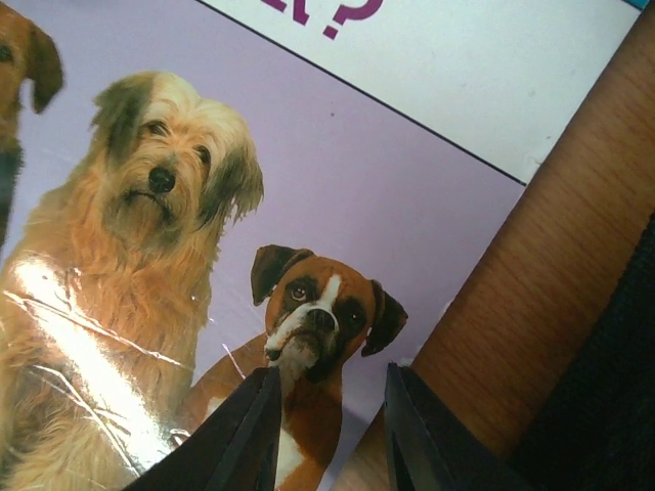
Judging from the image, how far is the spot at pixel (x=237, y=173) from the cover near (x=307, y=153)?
0.017 m

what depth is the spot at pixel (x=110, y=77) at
0.098 m

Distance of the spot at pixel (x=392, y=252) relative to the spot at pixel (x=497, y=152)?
0.031 m

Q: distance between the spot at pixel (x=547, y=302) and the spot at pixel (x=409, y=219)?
0.036 m

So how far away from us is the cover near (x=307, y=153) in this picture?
0.091 m

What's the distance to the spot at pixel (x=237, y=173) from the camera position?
0.094 m

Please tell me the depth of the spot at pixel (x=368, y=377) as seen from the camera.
0.090 m

